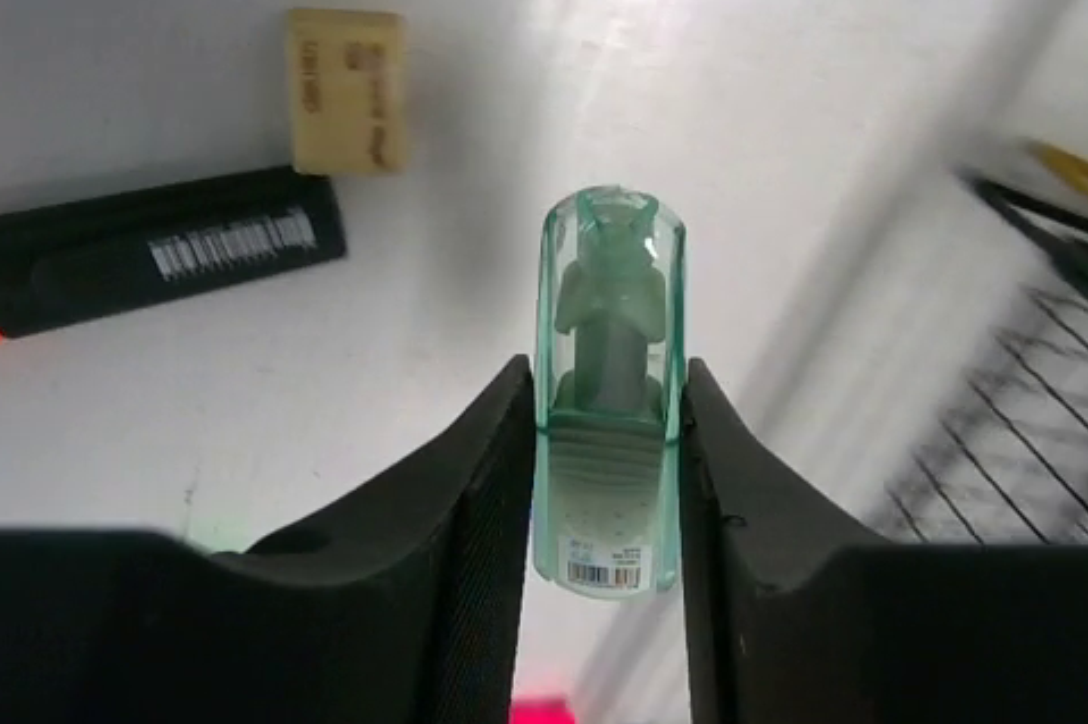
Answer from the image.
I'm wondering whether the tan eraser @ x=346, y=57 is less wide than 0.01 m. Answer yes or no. No
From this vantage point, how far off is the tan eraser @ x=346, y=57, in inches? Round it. Its depth is about 7 in.
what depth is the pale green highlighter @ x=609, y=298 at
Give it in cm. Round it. The camera is 14 cm from the pale green highlighter @ x=609, y=298.
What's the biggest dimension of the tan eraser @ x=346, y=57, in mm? Roughly 33 mm at its longest.
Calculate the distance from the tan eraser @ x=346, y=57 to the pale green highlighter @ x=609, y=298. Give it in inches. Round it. My estimate is 3 in.
